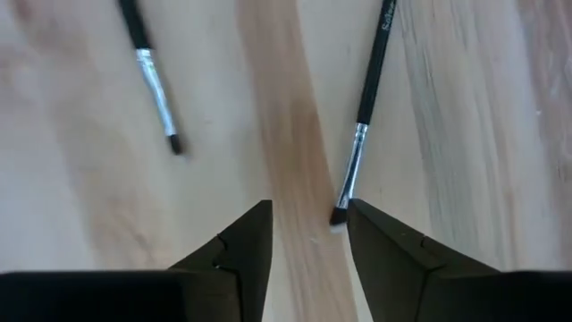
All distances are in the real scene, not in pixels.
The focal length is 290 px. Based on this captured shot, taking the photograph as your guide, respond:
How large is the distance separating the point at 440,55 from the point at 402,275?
0.11 meters

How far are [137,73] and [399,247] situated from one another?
0.14 metres

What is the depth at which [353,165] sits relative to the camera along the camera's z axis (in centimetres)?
13.9

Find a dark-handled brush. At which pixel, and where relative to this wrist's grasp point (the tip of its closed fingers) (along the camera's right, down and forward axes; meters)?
(365, 121), offset (0.026, -0.039, 0.023)

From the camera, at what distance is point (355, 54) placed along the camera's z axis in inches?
5.18

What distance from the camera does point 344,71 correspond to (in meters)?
0.13

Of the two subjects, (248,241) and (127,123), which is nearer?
(248,241)

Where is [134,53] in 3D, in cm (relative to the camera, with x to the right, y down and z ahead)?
(-7.3, -5.3, 13.7)

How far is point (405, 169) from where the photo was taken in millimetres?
138

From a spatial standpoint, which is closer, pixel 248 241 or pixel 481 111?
pixel 248 241

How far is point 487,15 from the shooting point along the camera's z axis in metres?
0.13

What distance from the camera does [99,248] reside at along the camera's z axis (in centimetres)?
15.4

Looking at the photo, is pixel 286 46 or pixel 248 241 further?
pixel 286 46

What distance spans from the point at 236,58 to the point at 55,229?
0.435 feet

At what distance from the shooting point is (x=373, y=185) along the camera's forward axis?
0.14m

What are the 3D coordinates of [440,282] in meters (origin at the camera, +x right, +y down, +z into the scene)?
(0.029, 0.022, 0.054)

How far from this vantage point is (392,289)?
0.07 meters

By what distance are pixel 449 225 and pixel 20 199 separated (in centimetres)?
22.2
